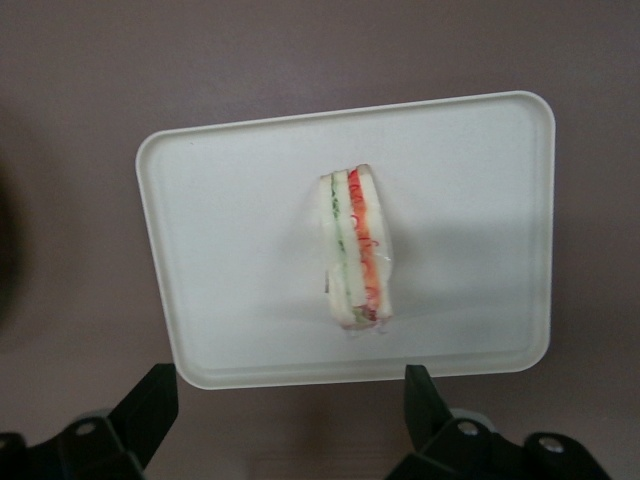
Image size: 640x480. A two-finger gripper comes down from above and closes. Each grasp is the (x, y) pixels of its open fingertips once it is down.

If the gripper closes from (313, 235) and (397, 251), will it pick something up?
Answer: Yes

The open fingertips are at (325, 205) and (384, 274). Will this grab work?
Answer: No

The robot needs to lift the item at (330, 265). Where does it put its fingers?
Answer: [[313, 253], [401, 242]]

